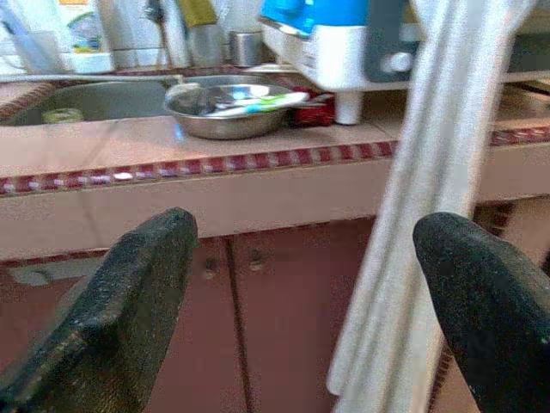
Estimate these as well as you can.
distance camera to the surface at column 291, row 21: 0.37 metres
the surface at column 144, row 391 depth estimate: 0.07 metres
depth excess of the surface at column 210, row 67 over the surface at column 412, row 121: 0.44 metres
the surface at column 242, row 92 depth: 0.40 metres
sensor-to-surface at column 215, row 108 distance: 0.40 metres
